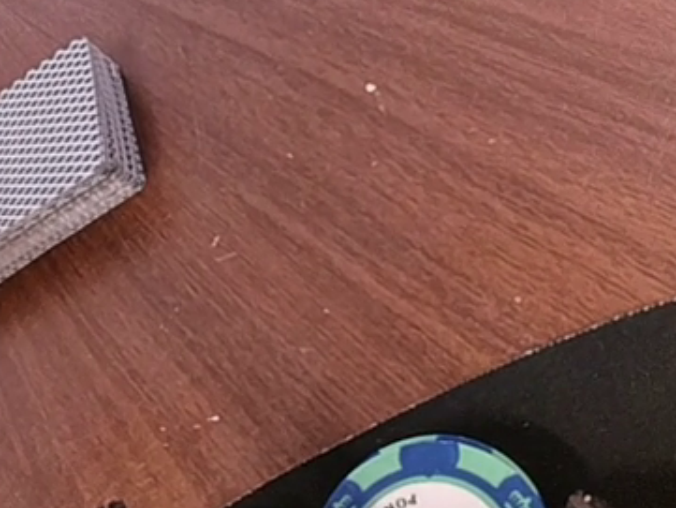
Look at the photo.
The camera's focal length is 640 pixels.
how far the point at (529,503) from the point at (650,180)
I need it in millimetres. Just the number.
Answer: 72
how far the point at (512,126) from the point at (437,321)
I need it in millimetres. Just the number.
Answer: 49
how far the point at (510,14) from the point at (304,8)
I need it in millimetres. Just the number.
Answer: 64
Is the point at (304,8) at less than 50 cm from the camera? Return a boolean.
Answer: True
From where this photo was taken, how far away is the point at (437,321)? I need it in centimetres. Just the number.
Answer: 12.8
